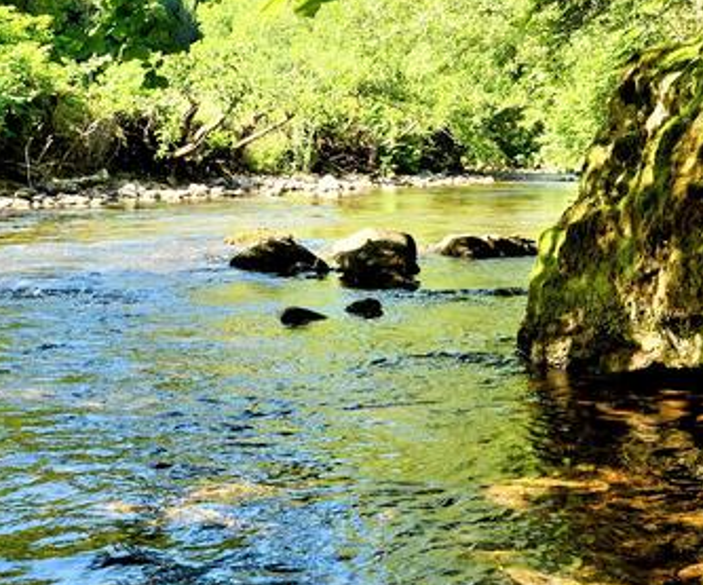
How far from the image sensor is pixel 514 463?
5.63 m

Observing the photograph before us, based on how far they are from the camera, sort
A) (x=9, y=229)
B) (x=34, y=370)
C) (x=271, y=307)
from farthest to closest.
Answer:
(x=9, y=229), (x=271, y=307), (x=34, y=370)

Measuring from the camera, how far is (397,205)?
29365 mm

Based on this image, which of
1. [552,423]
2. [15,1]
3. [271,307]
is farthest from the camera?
[15,1]

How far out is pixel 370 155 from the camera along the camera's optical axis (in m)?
49.5

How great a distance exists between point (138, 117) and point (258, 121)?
20.0 feet

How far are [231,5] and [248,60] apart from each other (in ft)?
65.2

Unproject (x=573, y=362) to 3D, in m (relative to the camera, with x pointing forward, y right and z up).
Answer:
(8.16, 1.82, -0.58)

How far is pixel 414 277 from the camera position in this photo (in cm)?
1402

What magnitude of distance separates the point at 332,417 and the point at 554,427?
1.48 meters

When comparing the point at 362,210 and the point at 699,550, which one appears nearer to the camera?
the point at 699,550

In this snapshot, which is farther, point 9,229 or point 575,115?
point 575,115

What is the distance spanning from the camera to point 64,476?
5398mm

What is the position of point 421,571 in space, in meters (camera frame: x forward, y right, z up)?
(4.11, 0.29, -1.17)

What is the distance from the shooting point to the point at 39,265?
50.9ft

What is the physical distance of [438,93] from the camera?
4049 cm

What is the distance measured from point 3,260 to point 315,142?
107ft

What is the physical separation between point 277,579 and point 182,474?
156 cm

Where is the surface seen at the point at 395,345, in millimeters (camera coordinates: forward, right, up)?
(9259, 413, -499)

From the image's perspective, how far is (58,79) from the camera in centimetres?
3394

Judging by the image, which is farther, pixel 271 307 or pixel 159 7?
pixel 271 307

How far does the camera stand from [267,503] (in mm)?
5003

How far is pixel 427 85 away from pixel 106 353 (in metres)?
27.8
